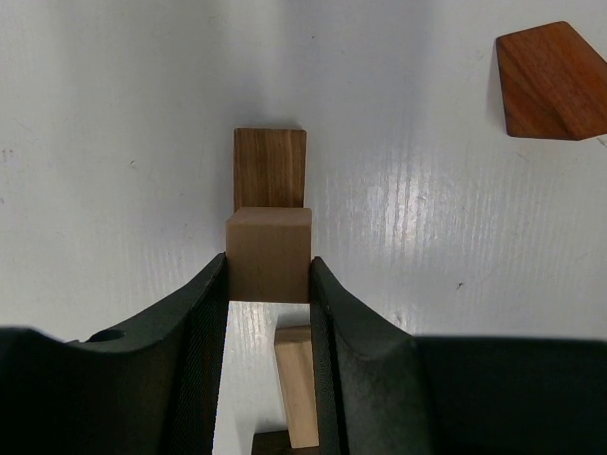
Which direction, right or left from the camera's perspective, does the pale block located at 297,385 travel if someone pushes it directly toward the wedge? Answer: right
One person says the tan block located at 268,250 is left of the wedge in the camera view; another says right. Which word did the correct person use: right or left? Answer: left
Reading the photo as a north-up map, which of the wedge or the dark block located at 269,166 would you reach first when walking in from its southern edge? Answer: the dark block
